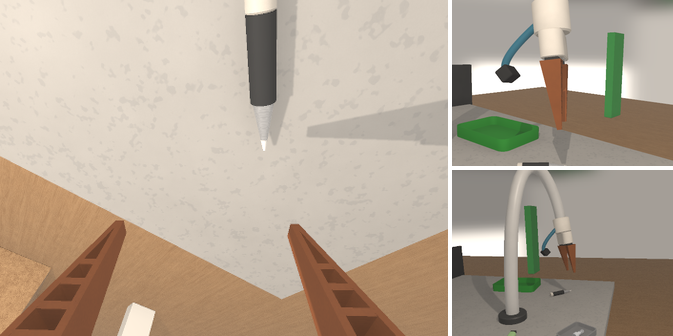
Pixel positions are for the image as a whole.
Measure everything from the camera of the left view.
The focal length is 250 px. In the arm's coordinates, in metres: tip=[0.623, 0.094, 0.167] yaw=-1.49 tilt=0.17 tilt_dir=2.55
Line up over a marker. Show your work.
Marker: at (261, 60)
Going straight down, the gripper lands at: (222, 129)
Offset right in the image ≈ 0.021 m
Offset up in the image ≈ 0.053 m
Image right, in the arm's axes = (cos(yaw), sin(yaw)) = (cos(-1.49), sin(-1.49)) = (0.081, -0.997)
Image up, in the arm's axes = (-sin(yaw), cos(yaw)) = (0.997, 0.081)
Move = offset right × image right + offset up × image up = 0.021 × (0.081, -0.997) + 0.053 × (0.997, 0.081) = (0.055, -0.017) m
Goal = tip + move = (0.623, 0.094) + (0.055, -0.017) = (0.678, 0.077) m
Length of the move = √(0.055² + (-0.017)²) = 0.058 m
Lined up before the move (within 0.02 m)? 0.058 ≥ 0.02, so no
